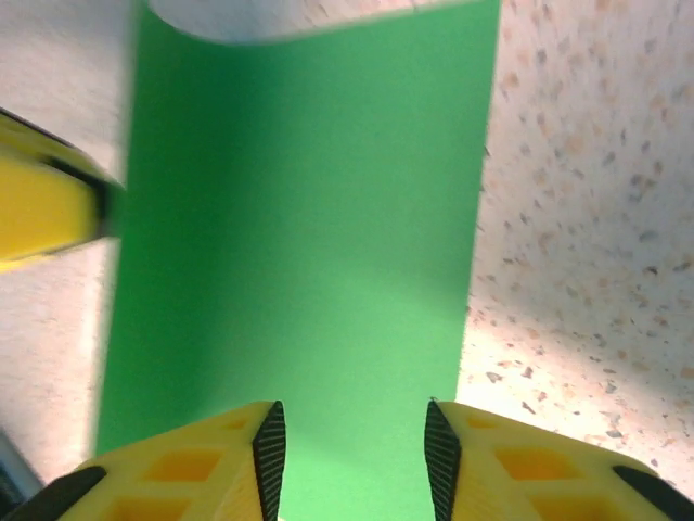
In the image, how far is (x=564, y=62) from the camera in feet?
0.350

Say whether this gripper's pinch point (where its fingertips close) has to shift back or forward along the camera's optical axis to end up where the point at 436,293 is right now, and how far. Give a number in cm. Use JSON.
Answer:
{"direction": "forward", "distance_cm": 3.9}

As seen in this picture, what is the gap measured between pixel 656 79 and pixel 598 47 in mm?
16

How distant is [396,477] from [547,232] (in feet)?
0.313

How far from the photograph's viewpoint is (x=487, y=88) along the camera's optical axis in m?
0.118

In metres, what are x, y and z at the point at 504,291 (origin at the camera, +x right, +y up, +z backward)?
(0.044, -0.008, -0.120)

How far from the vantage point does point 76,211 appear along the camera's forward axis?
0.346 feet

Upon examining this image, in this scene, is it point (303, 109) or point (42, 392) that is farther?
point (42, 392)

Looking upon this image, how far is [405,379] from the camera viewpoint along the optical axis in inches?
5.55

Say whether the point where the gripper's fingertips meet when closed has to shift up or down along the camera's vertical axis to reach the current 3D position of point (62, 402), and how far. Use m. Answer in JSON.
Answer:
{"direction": "down", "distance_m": 0.066}

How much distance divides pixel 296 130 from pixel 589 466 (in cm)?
13.7

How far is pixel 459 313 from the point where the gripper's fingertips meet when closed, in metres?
0.052

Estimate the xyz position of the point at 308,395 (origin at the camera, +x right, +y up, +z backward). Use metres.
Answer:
(-0.016, -0.051, -0.166)

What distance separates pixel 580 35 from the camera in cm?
10.4

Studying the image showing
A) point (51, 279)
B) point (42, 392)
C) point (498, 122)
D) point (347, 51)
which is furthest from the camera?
point (42, 392)

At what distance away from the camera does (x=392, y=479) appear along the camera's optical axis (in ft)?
0.482

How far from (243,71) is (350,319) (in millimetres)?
110

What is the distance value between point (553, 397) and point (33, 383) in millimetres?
384

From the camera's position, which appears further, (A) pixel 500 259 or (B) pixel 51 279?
(B) pixel 51 279

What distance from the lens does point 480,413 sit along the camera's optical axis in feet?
0.271

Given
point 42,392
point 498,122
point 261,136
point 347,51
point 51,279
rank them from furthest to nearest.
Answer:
1. point 42,392
2. point 51,279
3. point 261,136
4. point 347,51
5. point 498,122

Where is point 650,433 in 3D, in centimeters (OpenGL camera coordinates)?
(7.4, -4.1, -10.3)

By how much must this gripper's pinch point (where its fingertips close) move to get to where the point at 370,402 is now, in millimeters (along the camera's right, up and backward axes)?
(6, -14, -57)

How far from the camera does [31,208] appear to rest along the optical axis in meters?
0.098

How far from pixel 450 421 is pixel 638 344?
0.058 meters

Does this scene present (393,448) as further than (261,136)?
No

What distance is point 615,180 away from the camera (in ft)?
0.336
